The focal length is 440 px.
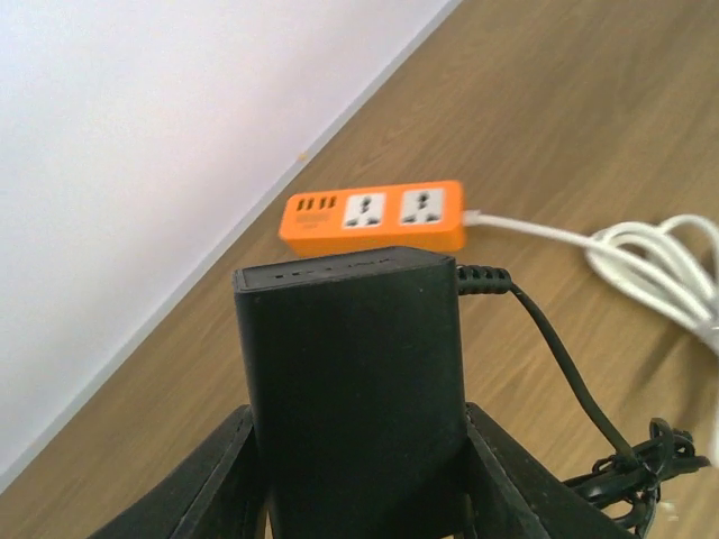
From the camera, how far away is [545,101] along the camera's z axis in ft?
1.32

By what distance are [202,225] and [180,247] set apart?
3.1cm

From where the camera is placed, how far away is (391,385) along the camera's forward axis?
0.07m

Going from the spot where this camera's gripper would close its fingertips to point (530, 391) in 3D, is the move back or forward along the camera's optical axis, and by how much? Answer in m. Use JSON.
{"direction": "forward", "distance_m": 0.196}

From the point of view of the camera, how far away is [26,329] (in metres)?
0.37

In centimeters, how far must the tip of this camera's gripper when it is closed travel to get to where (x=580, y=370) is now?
24.4

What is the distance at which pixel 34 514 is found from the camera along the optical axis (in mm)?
374

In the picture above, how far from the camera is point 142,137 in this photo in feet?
1.17

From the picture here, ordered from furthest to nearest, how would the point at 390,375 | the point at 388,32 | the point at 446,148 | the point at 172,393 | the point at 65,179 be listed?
the point at 388,32 > the point at 446,148 > the point at 172,393 > the point at 65,179 > the point at 390,375

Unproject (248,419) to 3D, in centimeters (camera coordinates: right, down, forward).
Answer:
(-2.0, 2.7, 8.3)

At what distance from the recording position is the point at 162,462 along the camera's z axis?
35.7cm

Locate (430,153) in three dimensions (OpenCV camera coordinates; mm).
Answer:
(69, -115, 419)

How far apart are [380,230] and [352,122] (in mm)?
178

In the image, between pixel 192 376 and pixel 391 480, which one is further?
pixel 192 376

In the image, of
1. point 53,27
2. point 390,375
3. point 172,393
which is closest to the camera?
point 390,375

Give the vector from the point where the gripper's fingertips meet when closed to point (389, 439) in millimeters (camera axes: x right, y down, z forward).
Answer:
(4, -8, -25)

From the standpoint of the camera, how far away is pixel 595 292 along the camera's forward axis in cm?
30.7

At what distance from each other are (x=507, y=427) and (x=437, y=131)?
28.0 cm

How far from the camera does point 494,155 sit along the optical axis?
0.39 meters

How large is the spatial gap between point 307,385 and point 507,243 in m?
0.31

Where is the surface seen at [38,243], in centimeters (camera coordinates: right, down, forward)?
(-24.9, -2.4, 34.0)

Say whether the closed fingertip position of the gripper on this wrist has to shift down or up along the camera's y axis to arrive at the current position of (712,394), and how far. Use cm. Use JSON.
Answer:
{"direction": "down", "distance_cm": 3.7}

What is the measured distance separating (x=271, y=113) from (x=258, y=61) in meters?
0.05

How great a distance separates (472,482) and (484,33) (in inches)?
20.15

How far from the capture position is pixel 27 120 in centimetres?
29.7

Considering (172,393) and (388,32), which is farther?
(388,32)

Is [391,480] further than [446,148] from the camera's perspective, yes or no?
No
